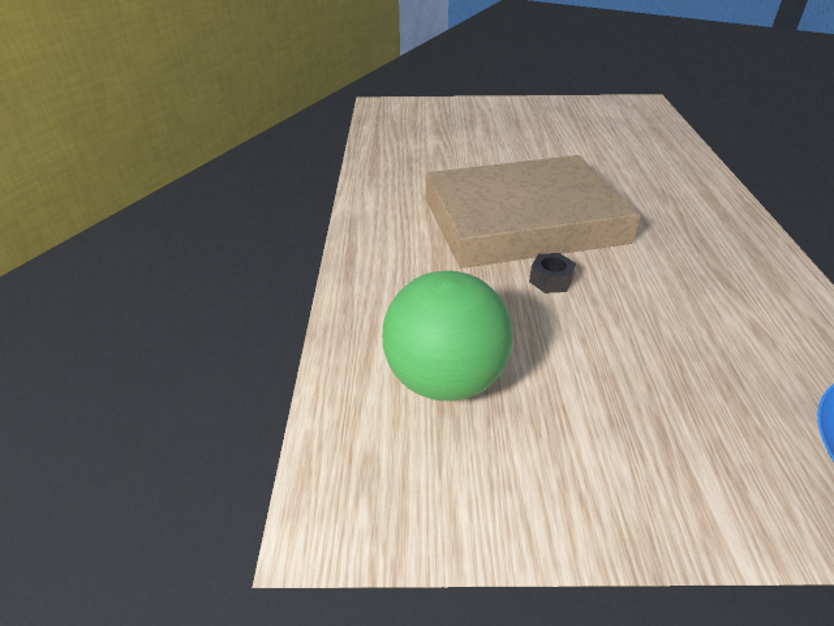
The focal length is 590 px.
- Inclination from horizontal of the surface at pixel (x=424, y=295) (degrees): 23
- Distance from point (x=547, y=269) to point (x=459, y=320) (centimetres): 14.7
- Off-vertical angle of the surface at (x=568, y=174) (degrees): 90
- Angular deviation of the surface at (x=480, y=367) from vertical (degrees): 11
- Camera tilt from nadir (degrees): 50
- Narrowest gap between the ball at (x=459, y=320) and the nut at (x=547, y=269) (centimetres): 7.1
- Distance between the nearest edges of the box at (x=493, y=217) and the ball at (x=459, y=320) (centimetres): 7.2
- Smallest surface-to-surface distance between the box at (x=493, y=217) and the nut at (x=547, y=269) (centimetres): 1.4
